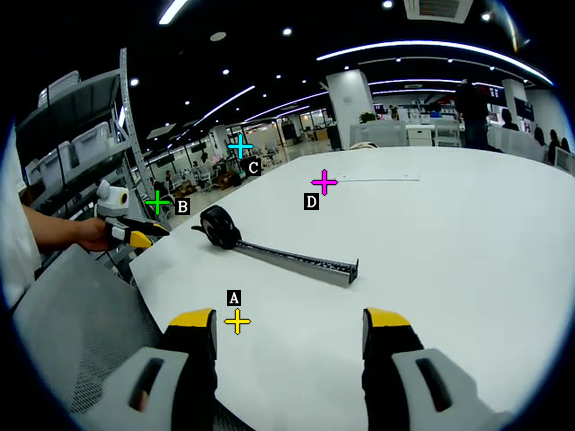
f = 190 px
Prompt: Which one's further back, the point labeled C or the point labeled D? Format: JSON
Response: {"result": "point labeled C"}

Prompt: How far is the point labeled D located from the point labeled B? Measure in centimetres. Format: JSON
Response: {"result_cm": 93.5}

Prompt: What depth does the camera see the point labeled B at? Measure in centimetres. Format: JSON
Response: {"result_cm": 90.4}

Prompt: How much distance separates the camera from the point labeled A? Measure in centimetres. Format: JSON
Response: {"result_cm": 20.6}

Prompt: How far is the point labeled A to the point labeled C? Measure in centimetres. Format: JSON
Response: {"result_cm": 613.9}

